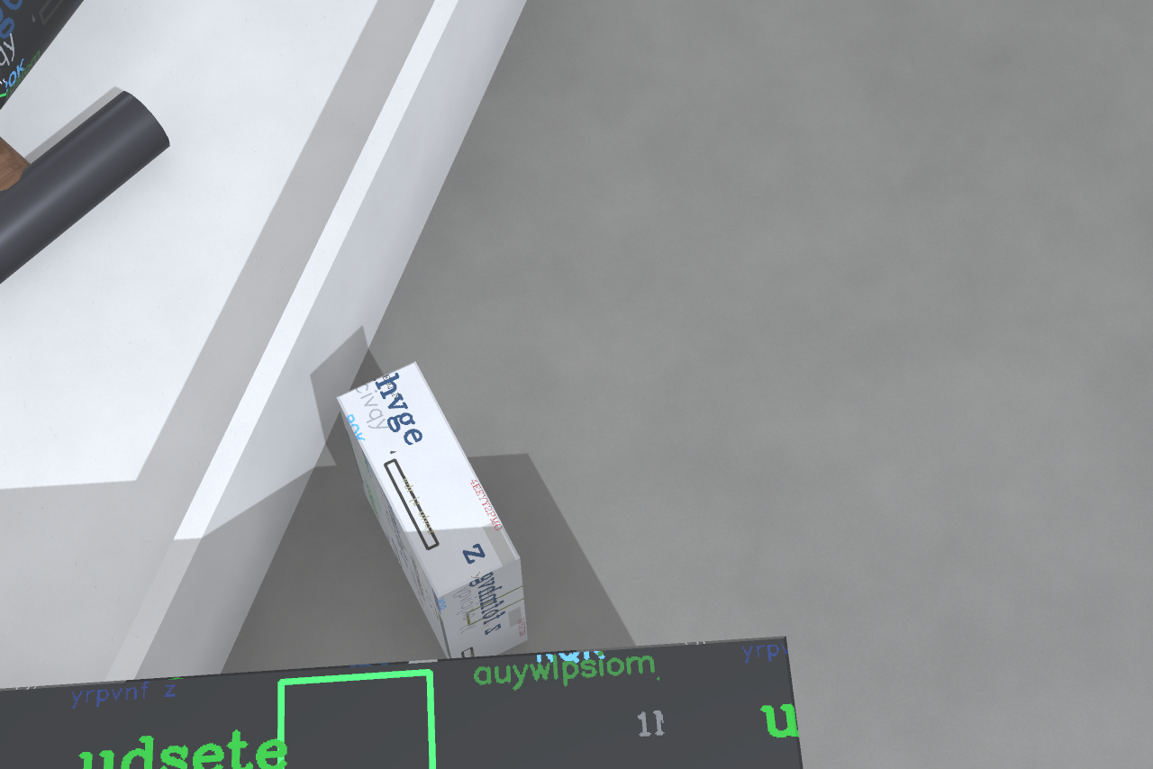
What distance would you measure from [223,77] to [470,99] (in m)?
0.101

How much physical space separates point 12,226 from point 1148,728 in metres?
0.430

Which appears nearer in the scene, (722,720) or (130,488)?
(722,720)

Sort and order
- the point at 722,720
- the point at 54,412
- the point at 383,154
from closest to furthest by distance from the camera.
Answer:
the point at 722,720, the point at 383,154, the point at 54,412

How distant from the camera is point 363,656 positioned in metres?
0.560

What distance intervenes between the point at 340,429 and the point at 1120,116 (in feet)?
1.072

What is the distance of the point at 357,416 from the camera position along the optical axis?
50.9 cm

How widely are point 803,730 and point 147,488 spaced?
240mm

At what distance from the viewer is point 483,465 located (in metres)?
0.591

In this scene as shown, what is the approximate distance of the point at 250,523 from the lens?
1.773ft

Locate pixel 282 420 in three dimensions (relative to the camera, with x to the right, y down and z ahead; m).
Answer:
(-0.095, 0.012, 0.540)

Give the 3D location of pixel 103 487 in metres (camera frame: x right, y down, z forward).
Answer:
(-0.165, 0.036, 0.584)

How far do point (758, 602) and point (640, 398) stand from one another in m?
0.086

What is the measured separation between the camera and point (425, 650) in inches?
22.09

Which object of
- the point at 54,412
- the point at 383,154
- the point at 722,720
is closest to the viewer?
the point at 722,720

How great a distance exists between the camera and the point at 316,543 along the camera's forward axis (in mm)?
578

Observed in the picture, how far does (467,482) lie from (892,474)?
17.0cm

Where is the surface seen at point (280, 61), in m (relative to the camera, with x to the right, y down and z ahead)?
(-0.118, -0.128, 0.664)

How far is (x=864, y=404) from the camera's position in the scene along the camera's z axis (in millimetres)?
601

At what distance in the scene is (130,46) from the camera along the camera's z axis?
26.26 inches

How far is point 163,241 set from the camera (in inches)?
24.70

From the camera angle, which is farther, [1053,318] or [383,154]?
[1053,318]

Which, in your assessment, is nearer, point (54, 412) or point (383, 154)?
point (383, 154)
